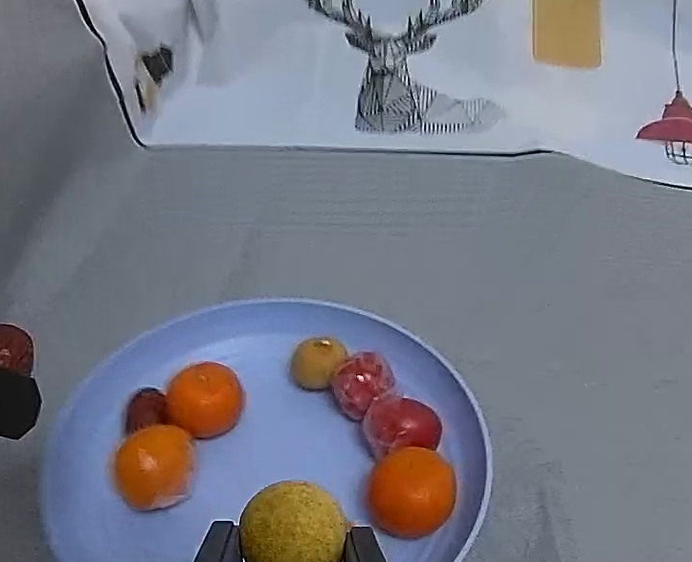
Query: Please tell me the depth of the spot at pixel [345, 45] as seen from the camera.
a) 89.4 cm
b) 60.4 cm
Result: b
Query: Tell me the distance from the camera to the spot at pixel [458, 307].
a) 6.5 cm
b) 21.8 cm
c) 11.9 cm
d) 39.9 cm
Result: d
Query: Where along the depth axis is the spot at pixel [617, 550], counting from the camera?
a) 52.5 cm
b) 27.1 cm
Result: b
